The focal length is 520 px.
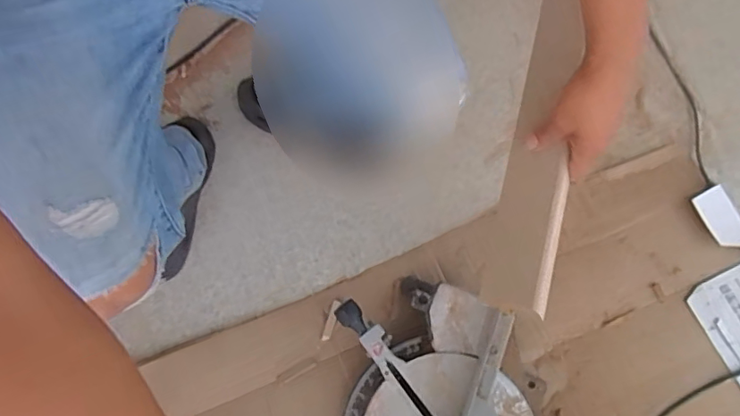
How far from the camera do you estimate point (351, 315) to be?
0.800m

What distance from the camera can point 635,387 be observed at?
2.761ft

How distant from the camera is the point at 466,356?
79.2 cm

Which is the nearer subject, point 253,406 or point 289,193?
point 253,406

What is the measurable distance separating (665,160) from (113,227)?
36.29 inches

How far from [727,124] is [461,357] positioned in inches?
27.46

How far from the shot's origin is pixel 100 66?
49.9cm

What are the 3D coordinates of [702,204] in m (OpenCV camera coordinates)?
(0.570, -0.005, 0.898)

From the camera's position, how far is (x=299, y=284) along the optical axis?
90.7cm

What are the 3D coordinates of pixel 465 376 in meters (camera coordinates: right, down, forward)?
(0.142, 0.251, 0.781)

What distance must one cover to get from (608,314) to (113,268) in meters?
0.763

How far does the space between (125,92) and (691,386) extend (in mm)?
915

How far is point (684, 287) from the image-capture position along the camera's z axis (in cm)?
89.1

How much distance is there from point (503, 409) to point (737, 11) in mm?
977

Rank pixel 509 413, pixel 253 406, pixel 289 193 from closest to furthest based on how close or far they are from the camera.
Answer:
pixel 509 413
pixel 253 406
pixel 289 193

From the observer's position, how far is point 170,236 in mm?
567

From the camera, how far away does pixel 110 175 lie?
1.588 ft

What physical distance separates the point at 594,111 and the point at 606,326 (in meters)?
0.510

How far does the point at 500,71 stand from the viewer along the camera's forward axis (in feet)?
3.385

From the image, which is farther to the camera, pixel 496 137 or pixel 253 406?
pixel 496 137

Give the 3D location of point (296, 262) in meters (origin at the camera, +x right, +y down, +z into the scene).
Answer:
(-0.129, 0.096, 0.916)

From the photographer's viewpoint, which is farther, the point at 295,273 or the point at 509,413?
the point at 295,273

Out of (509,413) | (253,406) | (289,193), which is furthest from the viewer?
(289,193)
